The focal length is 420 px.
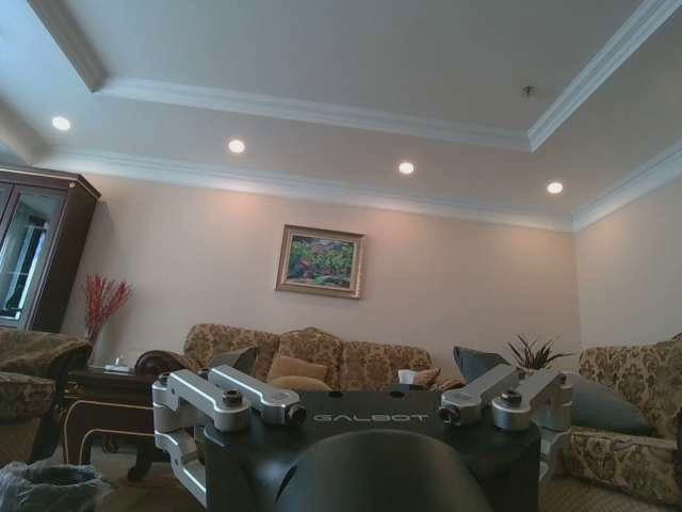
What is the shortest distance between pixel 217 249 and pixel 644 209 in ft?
12.136

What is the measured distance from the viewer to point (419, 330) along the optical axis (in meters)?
3.844

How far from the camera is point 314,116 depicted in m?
3.233

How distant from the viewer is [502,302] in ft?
13.152

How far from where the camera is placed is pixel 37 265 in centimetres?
331.1

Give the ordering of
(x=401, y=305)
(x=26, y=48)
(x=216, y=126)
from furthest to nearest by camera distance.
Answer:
1. (x=401, y=305)
2. (x=216, y=126)
3. (x=26, y=48)

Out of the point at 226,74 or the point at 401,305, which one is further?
the point at 401,305

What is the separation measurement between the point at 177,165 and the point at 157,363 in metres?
2.151

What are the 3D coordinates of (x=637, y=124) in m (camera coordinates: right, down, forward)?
(2.128, -0.953, 2.932)

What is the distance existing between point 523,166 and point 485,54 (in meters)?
1.295

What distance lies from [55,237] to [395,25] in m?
3.050

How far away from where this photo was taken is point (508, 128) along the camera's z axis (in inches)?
129.99

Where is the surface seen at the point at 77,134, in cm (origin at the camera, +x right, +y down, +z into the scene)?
(-237.0, -113.0, 376.9)

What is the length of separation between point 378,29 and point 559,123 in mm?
1487

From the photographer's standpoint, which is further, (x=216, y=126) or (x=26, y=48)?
(x=216, y=126)

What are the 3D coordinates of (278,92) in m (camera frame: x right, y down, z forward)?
(-0.443, -1.261, 3.151)

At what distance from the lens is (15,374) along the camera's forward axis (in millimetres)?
1785

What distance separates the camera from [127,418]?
4.914 ft

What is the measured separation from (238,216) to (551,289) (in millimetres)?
3149

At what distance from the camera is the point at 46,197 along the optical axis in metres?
3.469

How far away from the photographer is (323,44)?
265.8cm

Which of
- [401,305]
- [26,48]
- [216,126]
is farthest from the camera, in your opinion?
[401,305]

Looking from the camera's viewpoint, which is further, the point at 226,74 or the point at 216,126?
the point at 216,126
